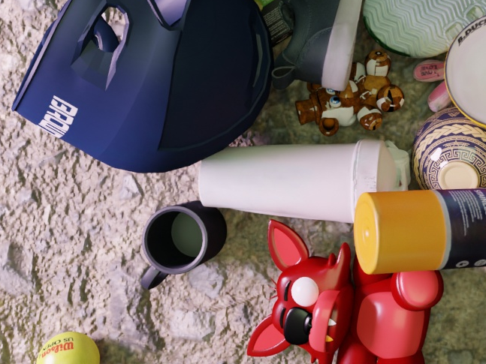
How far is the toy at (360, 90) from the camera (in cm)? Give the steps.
Edges: (297, 113), (390, 64)
Actual size parallel to the image plane ≈ 11.6 cm
Size in pixels = √((390 - 297)² + (113 - 64)²) = 105 px
Focal length ≈ 690 px
Depth = focal length × actual size / size in pixels = 690 × 11.6 / 105 = 76.2 cm
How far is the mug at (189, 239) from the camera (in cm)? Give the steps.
Edges: (144, 255), (224, 218)
Actual size parallel to the image plane ≈ 9.7 cm
Size in pixels = √((224 - 144)² + (255 - 218)²) = 88 px
Depth = focal length × actual size / size in pixels = 690 × 9.7 / 88 = 76.1 cm
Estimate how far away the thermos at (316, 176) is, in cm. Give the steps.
Edges: (198, 190), (409, 178)
Actual size parallel to the image plane ≈ 22.9 cm
Size in pixels = √((409 - 198)² + (190 - 178)²) = 211 px
Depth = focal length × actual size / size in pixels = 690 × 22.9 / 211 = 74.9 cm
